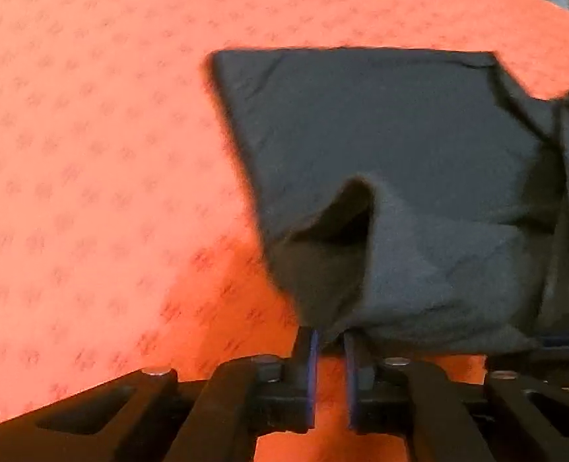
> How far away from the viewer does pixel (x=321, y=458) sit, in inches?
9.4 in, roughly.
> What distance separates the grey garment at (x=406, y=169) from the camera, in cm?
The grey garment at (x=406, y=169) sits about 33.3 cm away.
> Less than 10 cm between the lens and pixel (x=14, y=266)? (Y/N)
N
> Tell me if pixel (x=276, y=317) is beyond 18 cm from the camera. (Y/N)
Y
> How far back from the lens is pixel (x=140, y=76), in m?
Depth: 0.295 m.
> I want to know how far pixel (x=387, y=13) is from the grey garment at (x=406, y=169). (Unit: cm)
About 17.0 cm.
